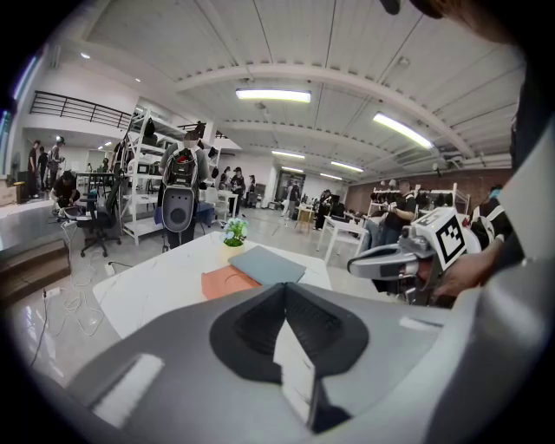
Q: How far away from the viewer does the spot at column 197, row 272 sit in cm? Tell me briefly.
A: 40 cm from the camera.
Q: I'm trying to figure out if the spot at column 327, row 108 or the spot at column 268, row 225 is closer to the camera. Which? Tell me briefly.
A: The spot at column 327, row 108, by the look of it.
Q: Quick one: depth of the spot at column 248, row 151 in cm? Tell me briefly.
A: 501 cm from the camera.
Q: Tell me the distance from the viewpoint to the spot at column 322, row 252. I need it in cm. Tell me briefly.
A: 274 cm from the camera.
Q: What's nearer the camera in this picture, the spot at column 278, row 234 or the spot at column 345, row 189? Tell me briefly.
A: The spot at column 278, row 234 is closer to the camera.
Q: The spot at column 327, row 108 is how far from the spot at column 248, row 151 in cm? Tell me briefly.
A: Around 380 cm.
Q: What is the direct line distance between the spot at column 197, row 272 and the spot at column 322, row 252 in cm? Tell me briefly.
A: I'd say 269 cm.
